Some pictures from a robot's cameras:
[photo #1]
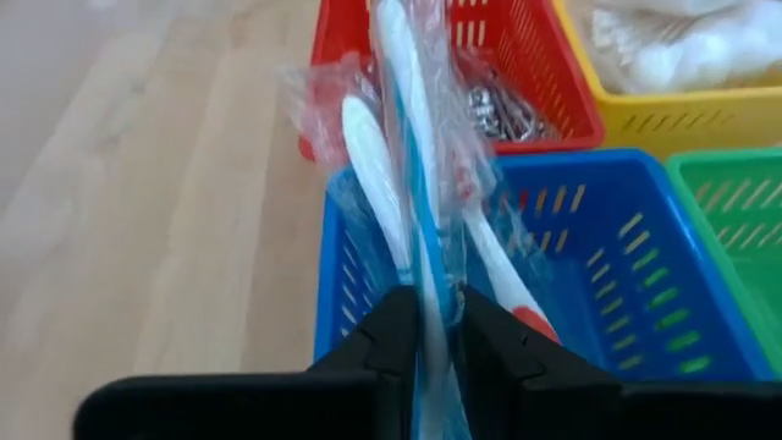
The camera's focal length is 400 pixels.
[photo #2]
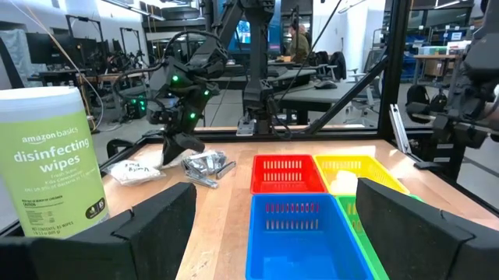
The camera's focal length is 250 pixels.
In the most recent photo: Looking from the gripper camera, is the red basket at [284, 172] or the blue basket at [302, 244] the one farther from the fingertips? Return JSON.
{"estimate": "red basket"}

